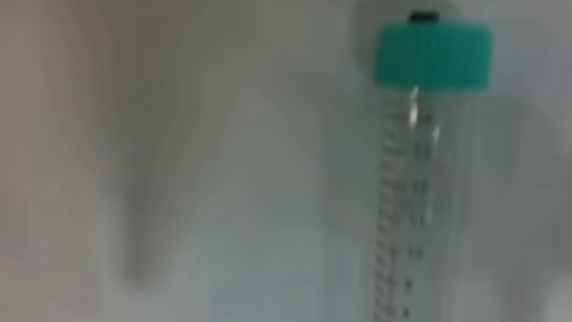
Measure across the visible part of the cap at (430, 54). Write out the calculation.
Physical span ≈ 2.0 cm
Edges: (375, 49), (490, 60)
Apparent span = √((490 − 375)² + (60 − 49)²) = 116 px
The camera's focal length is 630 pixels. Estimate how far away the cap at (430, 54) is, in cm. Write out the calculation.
Distance = focal length × physical span / apparent span = 630 × 2.0 / 116 = 10.9 cm
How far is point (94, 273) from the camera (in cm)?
13.5
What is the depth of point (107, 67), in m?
0.12
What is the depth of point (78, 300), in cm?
13.7
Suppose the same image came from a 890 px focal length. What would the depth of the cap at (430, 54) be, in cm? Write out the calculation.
Distance = focal length × physical span / apparent span = 890 × 2.0 / 116 = 15.3 cm
